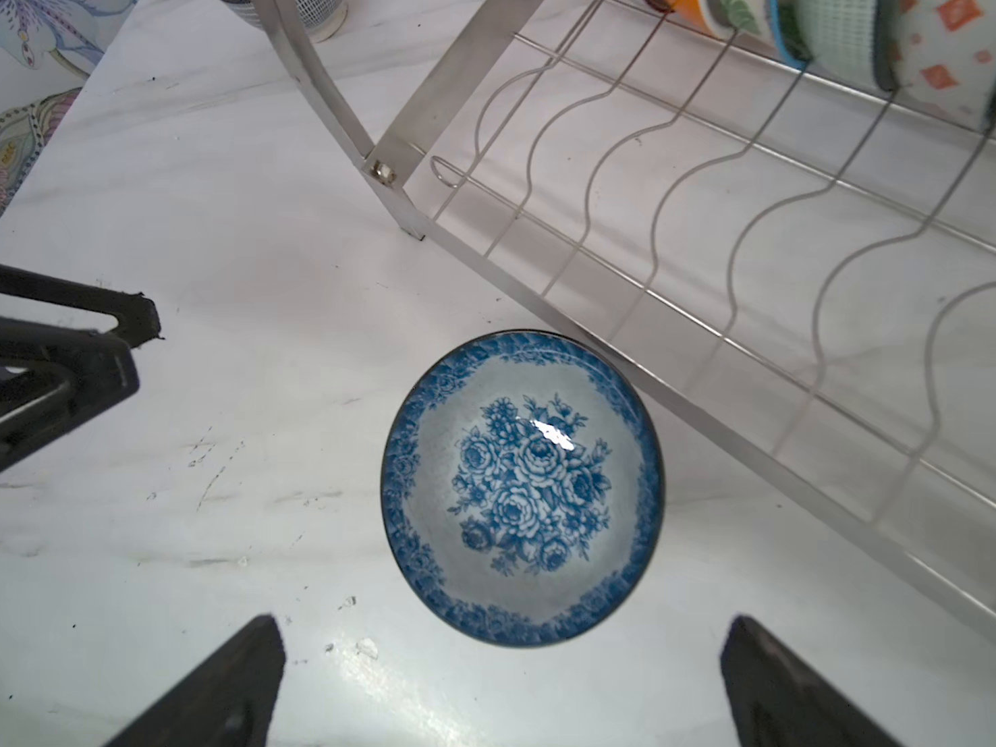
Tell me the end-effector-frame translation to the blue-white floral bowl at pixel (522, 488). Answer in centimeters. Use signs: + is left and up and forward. [-1.5, -5.7, +11.7]
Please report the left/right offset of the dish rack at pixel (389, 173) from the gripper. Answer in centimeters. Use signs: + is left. +5.3
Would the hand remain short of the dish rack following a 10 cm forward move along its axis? yes
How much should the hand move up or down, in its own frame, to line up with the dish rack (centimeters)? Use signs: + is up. +7.3
